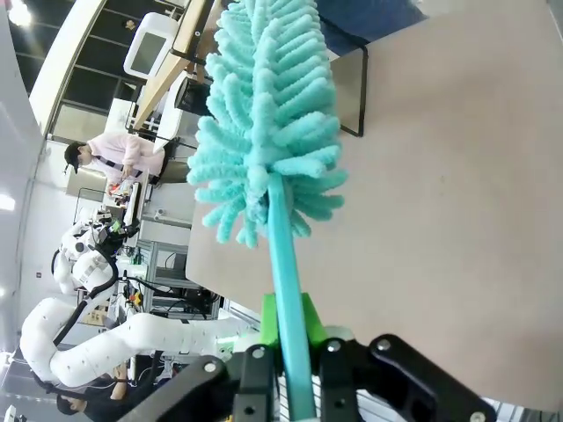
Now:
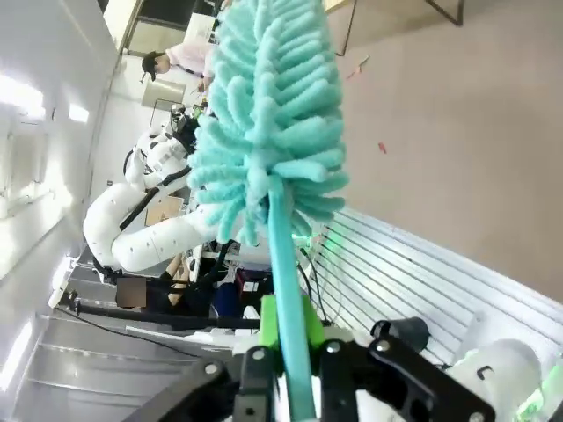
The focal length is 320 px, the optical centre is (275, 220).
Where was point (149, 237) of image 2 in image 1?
[83, 355]
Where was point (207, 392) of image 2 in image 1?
on the gripper
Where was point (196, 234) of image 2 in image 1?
[127, 348]
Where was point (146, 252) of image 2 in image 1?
[82, 369]
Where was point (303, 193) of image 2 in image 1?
moved
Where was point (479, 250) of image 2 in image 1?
hidden
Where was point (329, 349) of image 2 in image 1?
on the gripper
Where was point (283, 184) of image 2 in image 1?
moved
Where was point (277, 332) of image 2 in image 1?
on the gripper
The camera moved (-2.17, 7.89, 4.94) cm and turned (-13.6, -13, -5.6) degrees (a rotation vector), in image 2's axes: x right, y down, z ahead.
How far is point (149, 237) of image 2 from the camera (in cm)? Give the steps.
Match in image 1: (83, 355)
Lens distortion: too large to triangulate
Estimated depth ≈ 82.5 cm
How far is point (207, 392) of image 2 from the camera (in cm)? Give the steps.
Match in image 1: it moves with the camera, so can't triangulate
Estimated depth ≈ 9.2 cm
